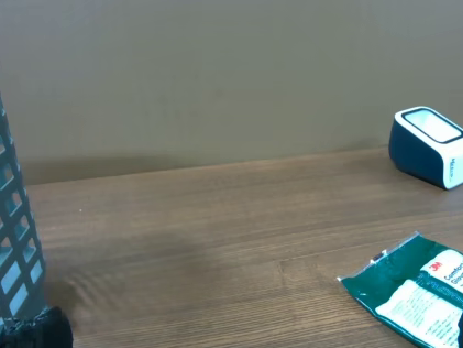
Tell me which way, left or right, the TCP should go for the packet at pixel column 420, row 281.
right

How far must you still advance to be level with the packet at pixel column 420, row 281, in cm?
19.5 cm

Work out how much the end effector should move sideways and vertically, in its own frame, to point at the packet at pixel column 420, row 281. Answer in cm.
13.8 cm right / 14.3 cm down

